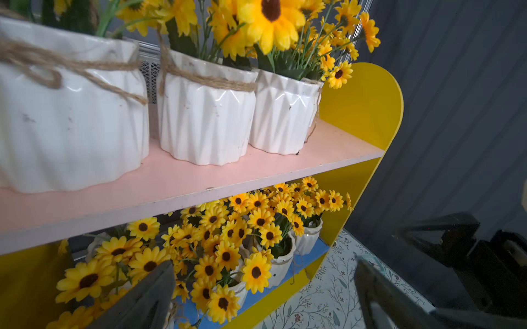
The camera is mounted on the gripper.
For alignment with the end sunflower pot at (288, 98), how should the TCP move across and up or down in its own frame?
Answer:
The sideways and vertical offset from the gripper's axis to the end sunflower pot at (288, 98) is 2.7 centimeters right and 5.7 centimeters up.
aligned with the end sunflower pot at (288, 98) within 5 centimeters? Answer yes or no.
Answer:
no
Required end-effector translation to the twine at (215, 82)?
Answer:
3.7 centimeters left, 7.7 centimeters up and 8.8 centimeters forward to reach the twine at (215, 82).
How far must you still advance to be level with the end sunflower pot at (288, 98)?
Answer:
14.4 centimeters in the pointing direction.
